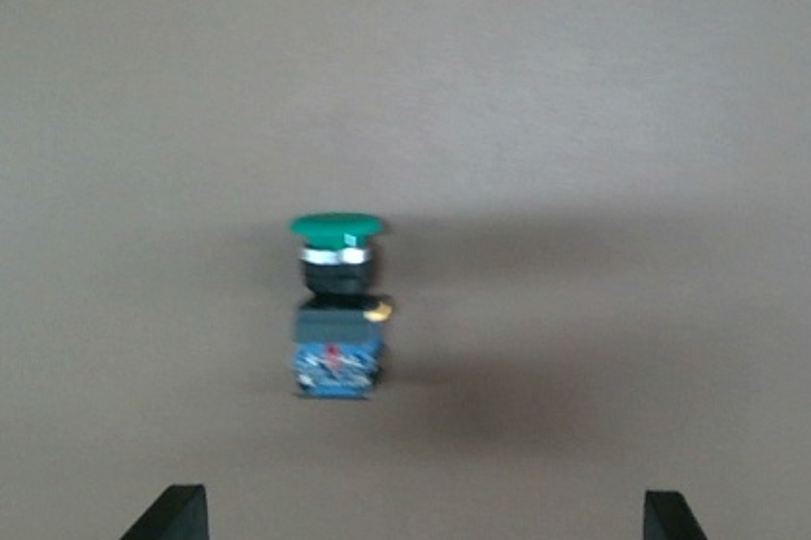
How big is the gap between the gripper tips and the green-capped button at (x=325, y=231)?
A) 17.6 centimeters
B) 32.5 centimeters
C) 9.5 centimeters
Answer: A)
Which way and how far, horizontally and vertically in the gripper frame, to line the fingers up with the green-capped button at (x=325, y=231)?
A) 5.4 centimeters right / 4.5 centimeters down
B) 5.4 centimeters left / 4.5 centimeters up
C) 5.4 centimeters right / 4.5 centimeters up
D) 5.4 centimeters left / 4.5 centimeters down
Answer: B)
